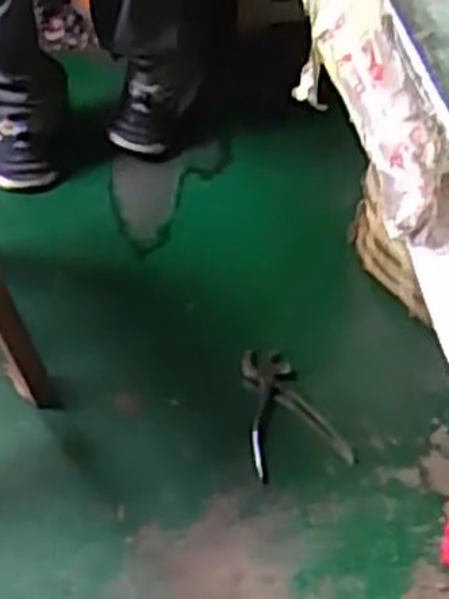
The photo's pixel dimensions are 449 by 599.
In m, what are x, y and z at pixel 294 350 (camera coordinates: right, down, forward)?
(0.084, 0.063, 1.233)

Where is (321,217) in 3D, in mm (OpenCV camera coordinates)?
(133, -115, 1400)

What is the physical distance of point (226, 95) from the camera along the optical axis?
55.18 inches

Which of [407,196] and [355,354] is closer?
[407,196]

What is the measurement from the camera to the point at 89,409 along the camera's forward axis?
1176mm

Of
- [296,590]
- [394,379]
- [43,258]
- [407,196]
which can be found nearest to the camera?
[407,196]

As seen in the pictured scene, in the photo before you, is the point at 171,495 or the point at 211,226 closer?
the point at 171,495

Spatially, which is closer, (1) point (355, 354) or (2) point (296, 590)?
(2) point (296, 590)

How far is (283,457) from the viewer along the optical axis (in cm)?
116.4

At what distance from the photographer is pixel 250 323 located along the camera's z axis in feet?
4.26

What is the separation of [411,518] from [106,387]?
1.251ft

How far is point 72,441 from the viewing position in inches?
44.87

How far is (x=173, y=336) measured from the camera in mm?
1270

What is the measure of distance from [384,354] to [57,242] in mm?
474

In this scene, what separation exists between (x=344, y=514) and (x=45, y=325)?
45.4 cm

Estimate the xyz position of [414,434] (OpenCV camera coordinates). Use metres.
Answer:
(0.218, 0.156, 1.175)

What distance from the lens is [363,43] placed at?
572 millimetres

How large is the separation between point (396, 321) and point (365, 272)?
0.258 feet

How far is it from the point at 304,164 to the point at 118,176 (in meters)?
0.27

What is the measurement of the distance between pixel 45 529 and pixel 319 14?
25.75 inches

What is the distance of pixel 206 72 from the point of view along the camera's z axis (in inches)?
54.11

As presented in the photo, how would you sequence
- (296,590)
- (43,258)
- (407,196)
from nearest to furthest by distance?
(407,196)
(296,590)
(43,258)

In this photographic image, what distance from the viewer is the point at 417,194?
19.52 inches
